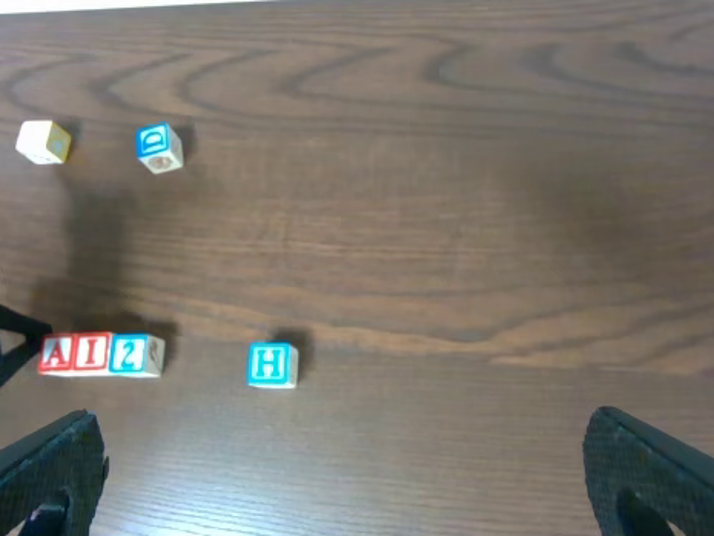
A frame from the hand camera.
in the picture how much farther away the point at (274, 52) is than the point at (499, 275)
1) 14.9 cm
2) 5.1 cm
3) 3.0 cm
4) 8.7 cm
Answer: 4)
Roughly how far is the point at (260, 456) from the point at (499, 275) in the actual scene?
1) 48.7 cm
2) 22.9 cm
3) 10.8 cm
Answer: 2)
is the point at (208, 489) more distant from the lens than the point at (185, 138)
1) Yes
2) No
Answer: 2)
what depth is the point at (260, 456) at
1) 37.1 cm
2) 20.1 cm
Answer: 1)
